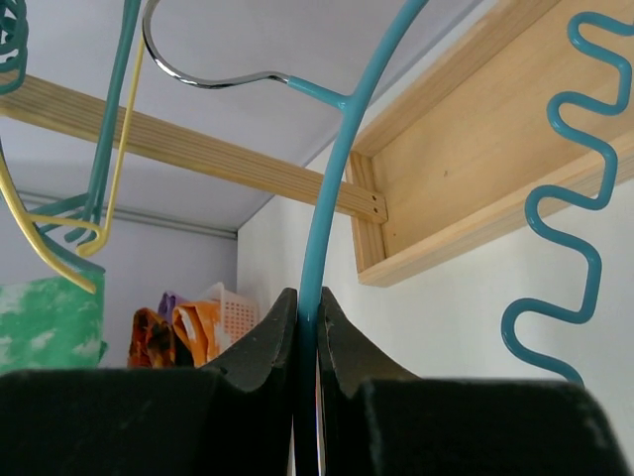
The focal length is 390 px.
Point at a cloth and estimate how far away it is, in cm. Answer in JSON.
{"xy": [196, 319], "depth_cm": 78.3}
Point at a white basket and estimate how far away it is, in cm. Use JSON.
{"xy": [239, 311], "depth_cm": 88.2}
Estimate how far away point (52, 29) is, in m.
0.550
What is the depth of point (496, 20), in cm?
43.5
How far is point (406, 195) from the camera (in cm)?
56.4
